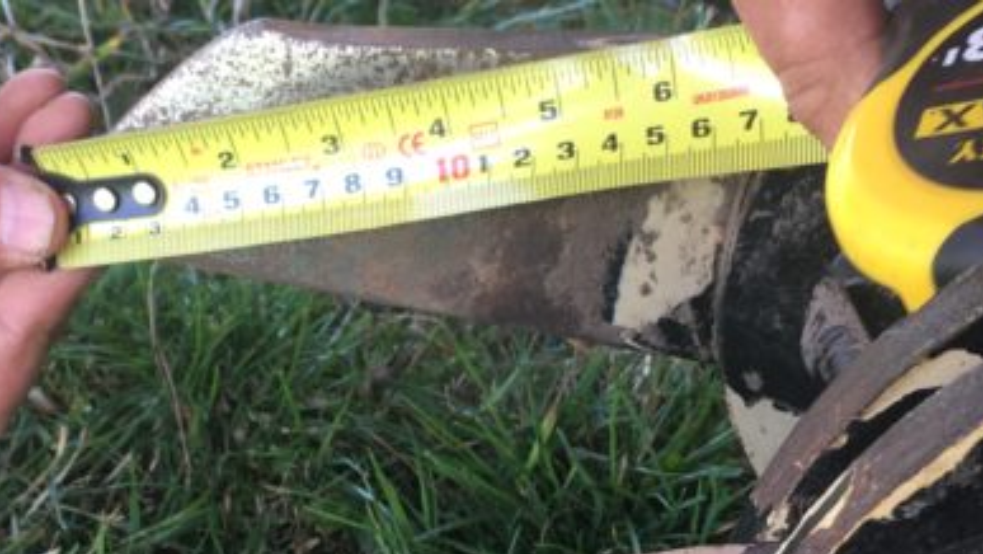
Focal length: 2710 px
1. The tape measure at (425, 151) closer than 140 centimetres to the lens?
Yes.
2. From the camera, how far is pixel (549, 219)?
I'd say 69.8 centimetres.
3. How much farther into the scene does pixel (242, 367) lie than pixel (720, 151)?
Around 16.6 centimetres deeper.
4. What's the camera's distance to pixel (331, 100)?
Approximately 68.7 centimetres.
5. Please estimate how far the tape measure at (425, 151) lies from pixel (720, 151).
I get 7.4 centimetres.
